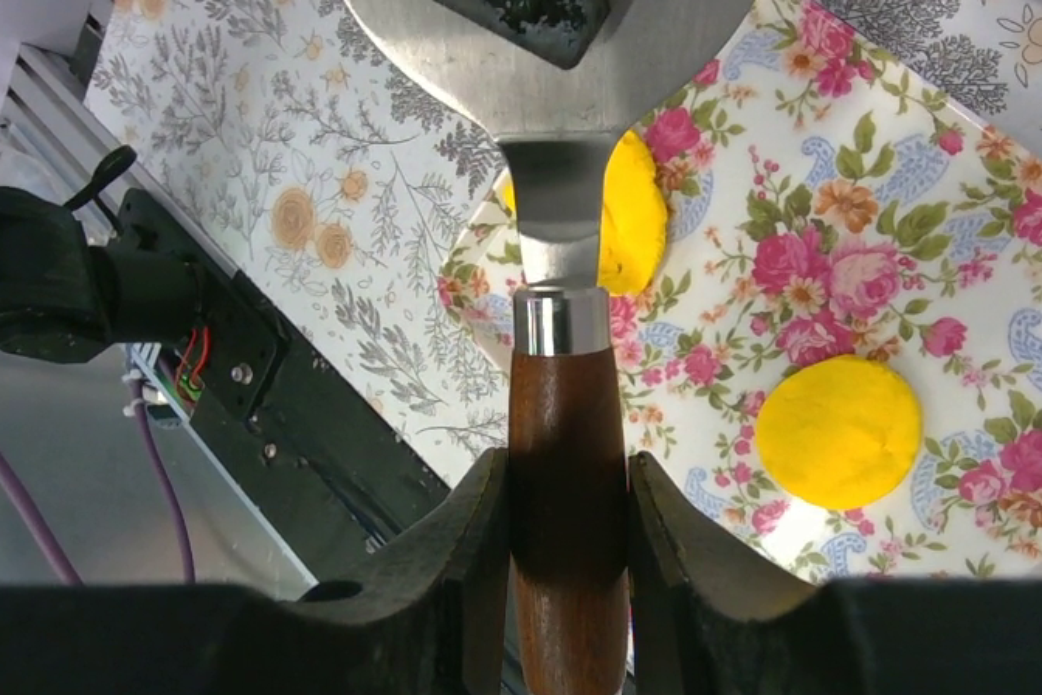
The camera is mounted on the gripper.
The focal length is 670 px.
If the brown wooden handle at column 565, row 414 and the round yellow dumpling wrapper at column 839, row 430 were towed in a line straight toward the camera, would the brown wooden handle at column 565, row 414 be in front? Yes.
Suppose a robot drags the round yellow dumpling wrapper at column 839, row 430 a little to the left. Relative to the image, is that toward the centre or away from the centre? Toward the centre.
